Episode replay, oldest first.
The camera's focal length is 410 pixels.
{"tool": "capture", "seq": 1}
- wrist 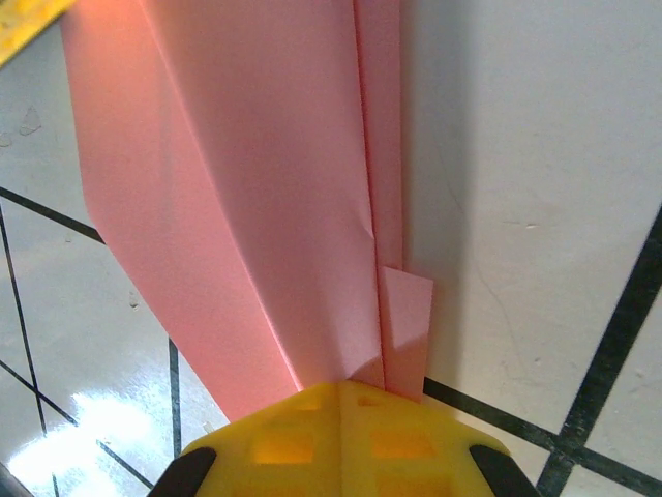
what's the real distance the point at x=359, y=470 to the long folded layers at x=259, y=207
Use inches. 2.1
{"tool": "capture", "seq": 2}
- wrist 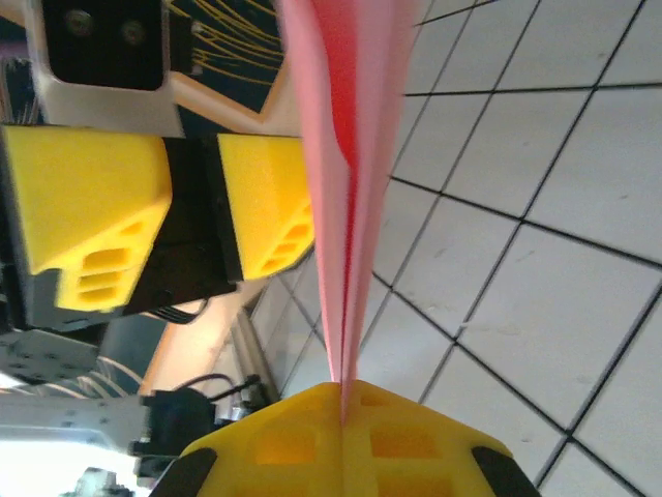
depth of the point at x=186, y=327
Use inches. 28.9
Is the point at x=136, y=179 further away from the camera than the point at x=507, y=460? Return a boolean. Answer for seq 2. True
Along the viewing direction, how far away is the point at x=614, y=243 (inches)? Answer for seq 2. 9.0
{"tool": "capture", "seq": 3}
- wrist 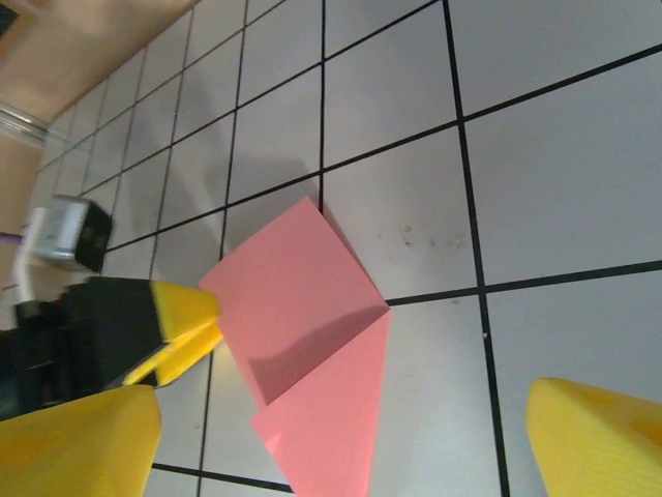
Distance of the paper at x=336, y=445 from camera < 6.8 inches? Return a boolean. False
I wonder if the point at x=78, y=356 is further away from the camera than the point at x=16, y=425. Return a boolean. True
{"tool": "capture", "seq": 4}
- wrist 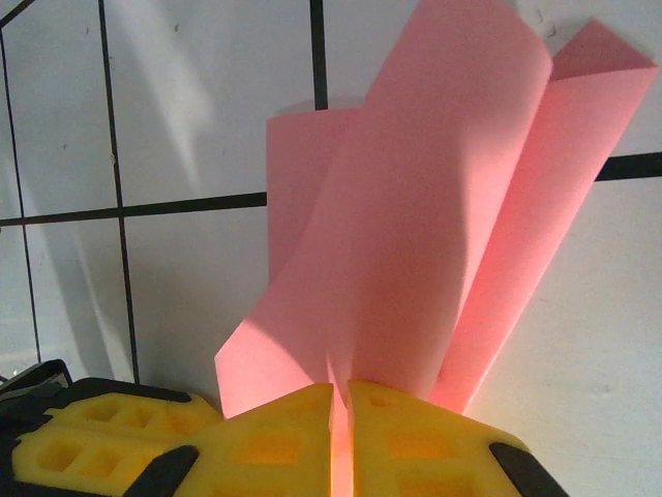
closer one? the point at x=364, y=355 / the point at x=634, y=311 point at x=634, y=311
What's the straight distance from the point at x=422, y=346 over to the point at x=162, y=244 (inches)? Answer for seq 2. 9.3
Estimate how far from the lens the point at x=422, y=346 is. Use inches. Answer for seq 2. 13.0
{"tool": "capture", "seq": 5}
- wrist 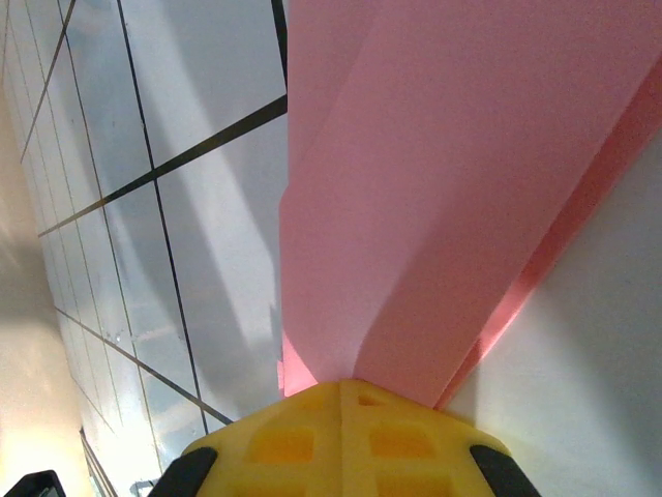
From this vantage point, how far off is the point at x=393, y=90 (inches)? 2.8
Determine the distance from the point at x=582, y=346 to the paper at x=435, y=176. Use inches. 1.3
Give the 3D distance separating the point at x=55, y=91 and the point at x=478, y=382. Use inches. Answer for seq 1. 5.3
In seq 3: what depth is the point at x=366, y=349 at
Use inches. 8.9
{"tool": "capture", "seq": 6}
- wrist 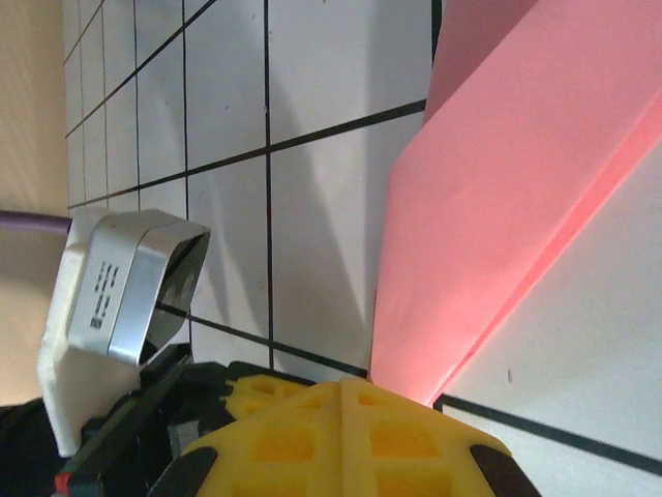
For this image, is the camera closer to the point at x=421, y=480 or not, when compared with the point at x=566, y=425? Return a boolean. True
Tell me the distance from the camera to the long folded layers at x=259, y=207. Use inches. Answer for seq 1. 3.4
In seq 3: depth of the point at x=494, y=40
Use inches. 9.3
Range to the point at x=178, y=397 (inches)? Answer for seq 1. 5.1
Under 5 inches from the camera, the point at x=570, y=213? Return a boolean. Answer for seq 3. False
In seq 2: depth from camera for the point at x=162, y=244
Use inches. 6.2
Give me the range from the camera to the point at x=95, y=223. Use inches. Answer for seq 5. 10.6
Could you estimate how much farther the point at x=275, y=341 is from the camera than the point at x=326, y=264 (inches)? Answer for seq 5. 1.0
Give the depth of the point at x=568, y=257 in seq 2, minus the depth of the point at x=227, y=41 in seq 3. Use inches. -6.7
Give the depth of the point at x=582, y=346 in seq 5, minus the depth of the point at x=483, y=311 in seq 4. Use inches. -1.1
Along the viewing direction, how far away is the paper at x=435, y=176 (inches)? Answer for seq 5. 2.7
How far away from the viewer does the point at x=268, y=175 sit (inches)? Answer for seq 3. 12.7
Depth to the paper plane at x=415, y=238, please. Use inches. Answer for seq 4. 3.4
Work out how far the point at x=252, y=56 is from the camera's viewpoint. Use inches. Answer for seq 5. 3.9
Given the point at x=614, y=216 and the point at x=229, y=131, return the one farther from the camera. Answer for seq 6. point at x=229, y=131
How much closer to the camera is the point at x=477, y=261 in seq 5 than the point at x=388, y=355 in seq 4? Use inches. 1.0
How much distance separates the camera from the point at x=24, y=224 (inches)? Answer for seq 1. 5.9
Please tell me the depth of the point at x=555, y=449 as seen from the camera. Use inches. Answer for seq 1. 2.8
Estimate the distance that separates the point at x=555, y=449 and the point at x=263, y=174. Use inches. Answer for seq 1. 2.9
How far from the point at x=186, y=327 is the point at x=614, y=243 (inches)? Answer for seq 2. 26.4
